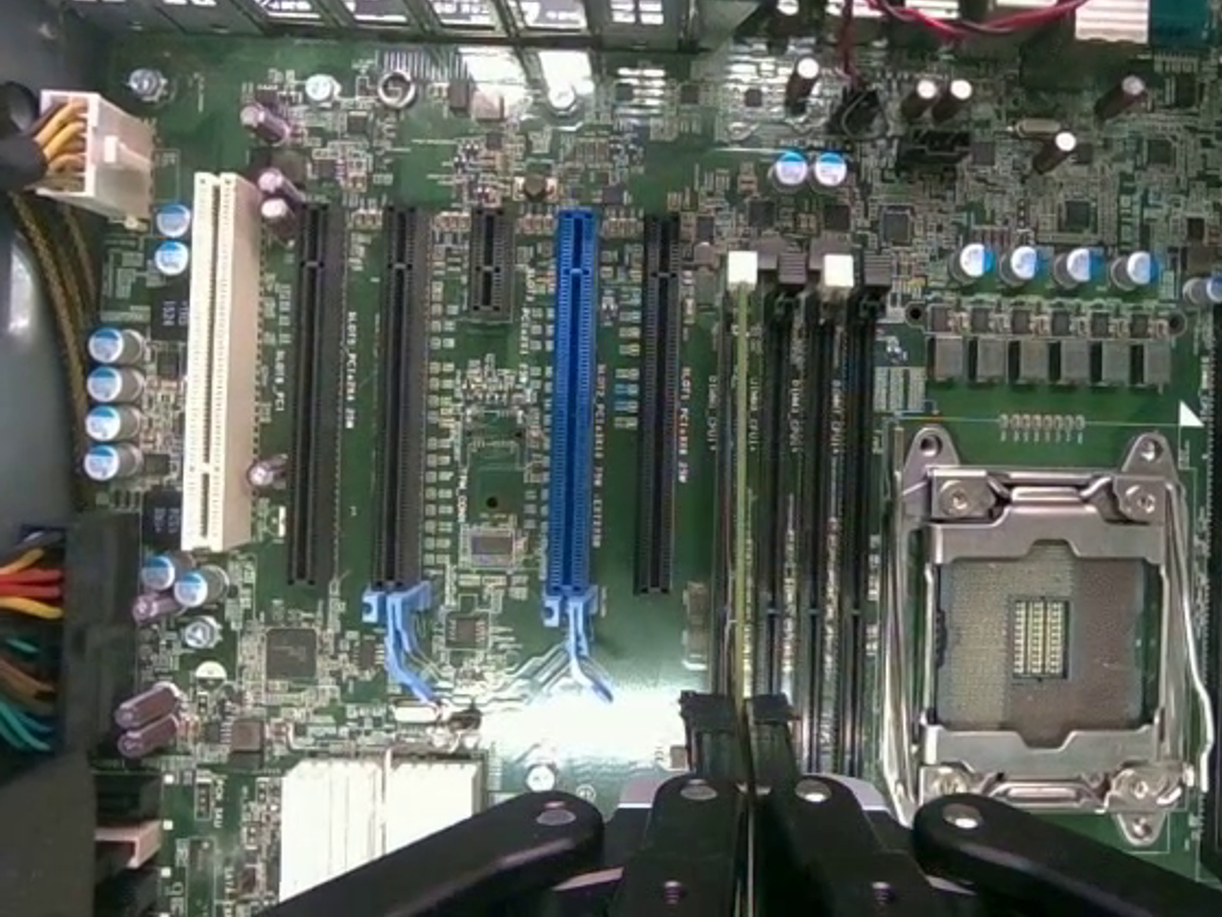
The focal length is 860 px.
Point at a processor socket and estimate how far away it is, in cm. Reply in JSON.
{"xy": [1039, 675], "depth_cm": 21.4}
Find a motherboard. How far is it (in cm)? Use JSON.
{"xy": [535, 533], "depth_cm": 21.3}
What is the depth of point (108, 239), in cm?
20.9
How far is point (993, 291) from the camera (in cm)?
21.8
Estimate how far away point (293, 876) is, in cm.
20.0
